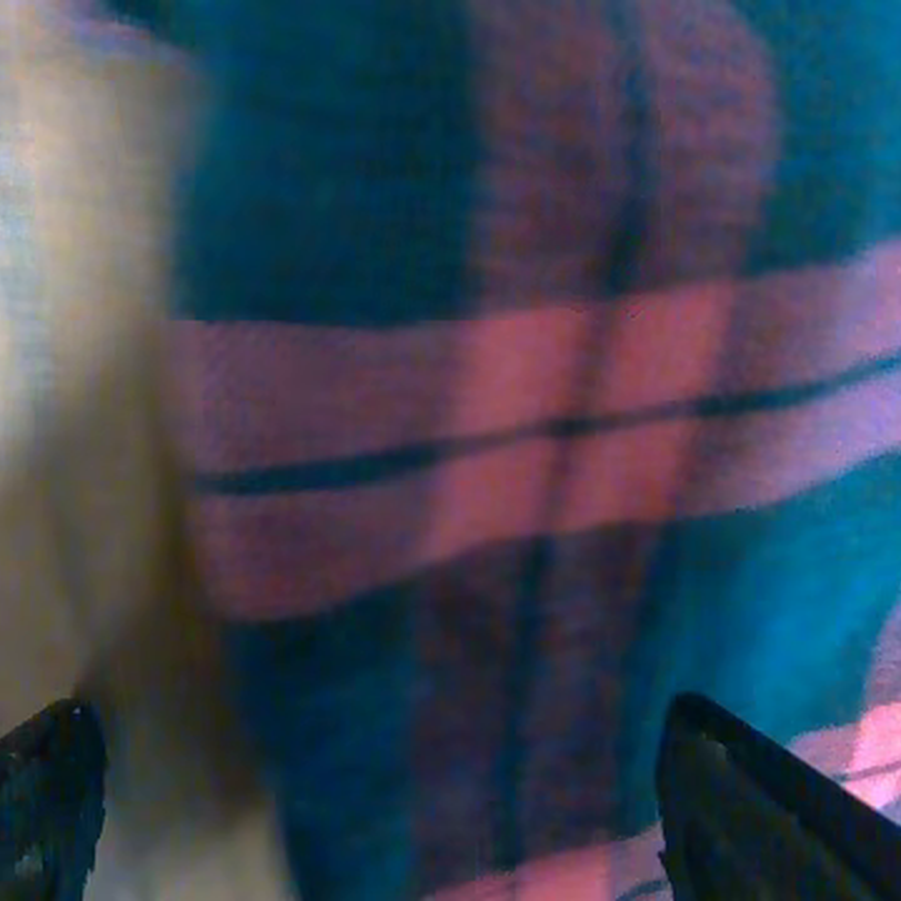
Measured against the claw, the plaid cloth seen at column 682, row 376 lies right.
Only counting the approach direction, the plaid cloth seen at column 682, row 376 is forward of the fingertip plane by 1.0 centimetres.
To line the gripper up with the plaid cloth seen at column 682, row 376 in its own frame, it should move 3.5 centimetres right and 4.2 centimetres up.
